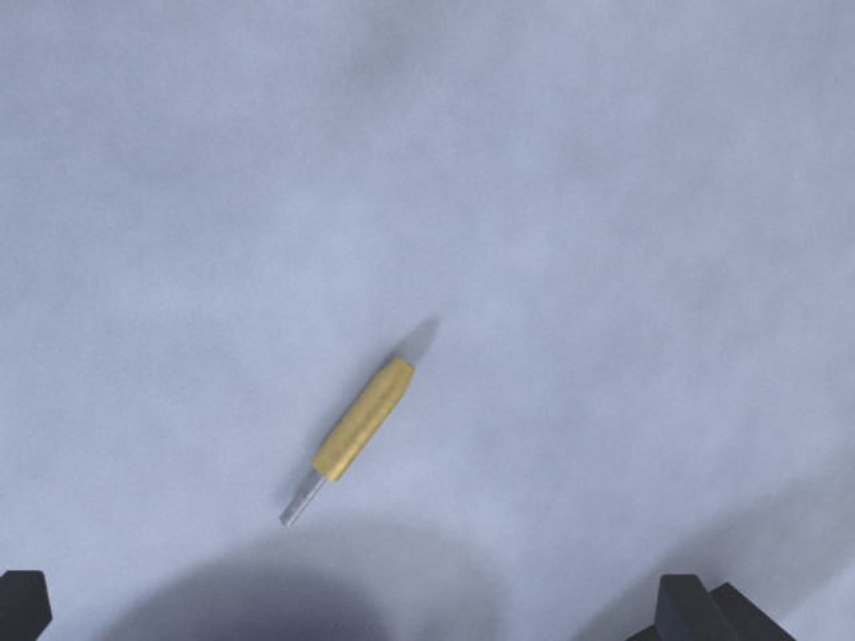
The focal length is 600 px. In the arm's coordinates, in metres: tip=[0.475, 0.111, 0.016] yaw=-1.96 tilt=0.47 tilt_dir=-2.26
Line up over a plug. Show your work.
Plug: pixel (353, 433)
Spot straight below the gripper: (256, 384)
Error right in the image ≈ 0.021 m
Error up in the image ≈ -0.015 m
Image right, in the arm's axes = (cos(yaw), sin(yaw)) = (cos(-1.96), sin(-1.96)) = (-0.379, -0.925)
Image up, in the arm's axes = (-sin(yaw), cos(yaw)) = (0.925, -0.379)
Move = error right × image right + error up × image up = 0.021 × (-0.379, -0.925) + (-0.015) × (0.925, -0.379) = (-0.022, -0.014) m
New position = tip + move = (0.475, 0.111) + (-0.022, -0.014) = (0.453, 0.097) m
Distance to move = √((-0.022)² + (-0.014)²) = 0.026 m
Lined up before moving (within 0.02 m)? 0.026 ≥ 0.02, so no
